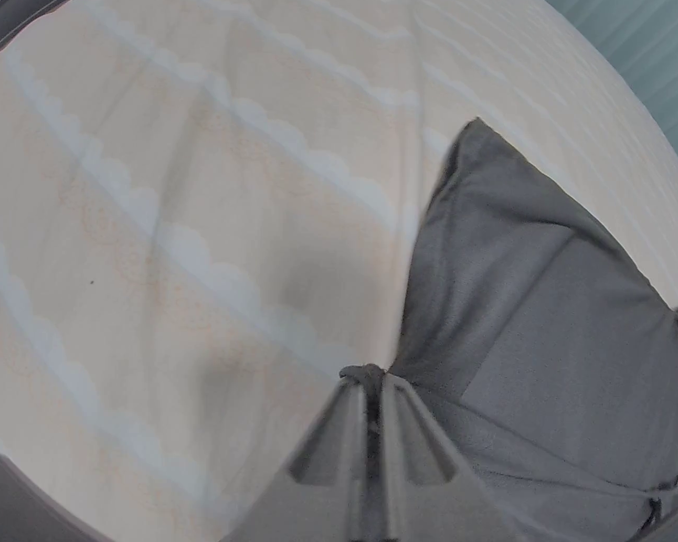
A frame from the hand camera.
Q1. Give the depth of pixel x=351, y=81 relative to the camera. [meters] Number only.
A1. 0.160

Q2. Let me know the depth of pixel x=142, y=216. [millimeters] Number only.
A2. 112

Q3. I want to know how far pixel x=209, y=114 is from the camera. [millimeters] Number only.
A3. 131

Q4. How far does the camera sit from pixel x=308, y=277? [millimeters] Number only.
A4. 124

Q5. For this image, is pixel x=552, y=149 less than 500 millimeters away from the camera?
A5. Yes

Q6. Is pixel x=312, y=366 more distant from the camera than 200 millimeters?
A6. No

